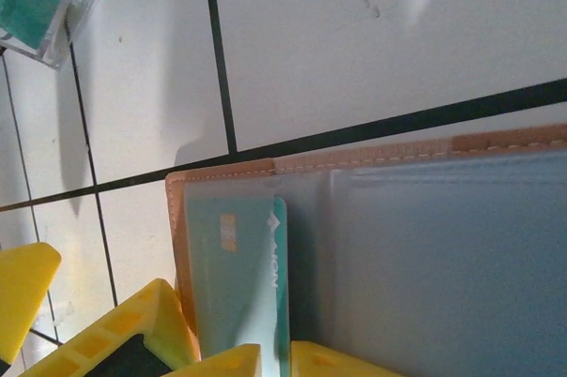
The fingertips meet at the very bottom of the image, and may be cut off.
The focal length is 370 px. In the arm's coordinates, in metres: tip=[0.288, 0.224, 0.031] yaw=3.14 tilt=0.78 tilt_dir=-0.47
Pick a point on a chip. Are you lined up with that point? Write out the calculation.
Chip: pixel (228, 233)
Spot straight below the gripper: (283, 356)
Offset right in the picture ≈ -0.022 m
Offset up in the picture ≈ 0.030 m
Picture right, in the arm's axes = (cos(yaw), sin(yaw)) = (cos(3.14), sin(3.14)) = (-1.000, 0.002)
Picture up, in the arm's axes = (-sin(yaw), cos(yaw)) = (-0.002, -1.000)
Move = offset right × picture right + offset up × picture up = -0.022 × (-1.000, 0.002) + 0.030 × (-0.002, -1.000) = (0.022, -0.030) m
New position = tip + move = (0.288, 0.224) + (0.022, -0.030) = (0.310, 0.194) m
Distance to move = √(0.022² + (-0.030)²) = 0.037 m
Lined up (within 0.02 m)? 0.037 ≥ 0.02, so no
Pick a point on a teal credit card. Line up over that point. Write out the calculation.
Teal credit card: pixel (281, 268)
Spot straight below the gripper: (283, 356)
Offset right in the picture ≈ -0.001 m
Offset up in the picture ≈ 0.023 m
Picture right, in the arm's axes = (cos(yaw), sin(yaw)) = (cos(3.14), sin(3.14)) = (-1.000, 0.002)
Picture up, in the arm's axes = (-sin(yaw), cos(yaw)) = (-0.002, -1.000)
Move = offset right × picture right + offset up × picture up = -0.001 × (-1.000, 0.002) + 0.023 × (-0.002, -1.000) = (0.001, -0.023) m
New position = tip + move = (0.288, 0.224) + (0.001, -0.023) = (0.289, 0.201) m
Distance to move = √(0.001² + (-0.023)²) = 0.023 m
Lined up before moving (within 0.02 m)? 0.023 ≥ 0.02, so no
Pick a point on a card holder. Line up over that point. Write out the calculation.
Card holder: pixel (436, 278)
Spot straight below the gripper: (283, 356)
Offset right in the picture ≈ 0.033 m
Offset up in the picture ≈ 0.024 m
Picture right, in the arm's axes = (cos(yaw), sin(yaw)) = (cos(3.14), sin(3.14)) = (-1.000, 0.002)
Picture up, in the arm's axes = (-sin(yaw), cos(yaw)) = (-0.002, -1.000)
Move = offset right × picture right + offset up × picture up = 0.033 × (-1.000, 0.002) + 0.024 × (-0.002, -1.000) = (-0.033, -0.024) m
New position = tip + move = (0.288, 0.224) + (-0.033, -0.024) = (0.255, 0.200) m
Distance to move = √((-0.033)² + (-0.024)²) = 0.041 m
Lined up before moving (within 0.02 m)? 0.041 ≥ 0.02, so no
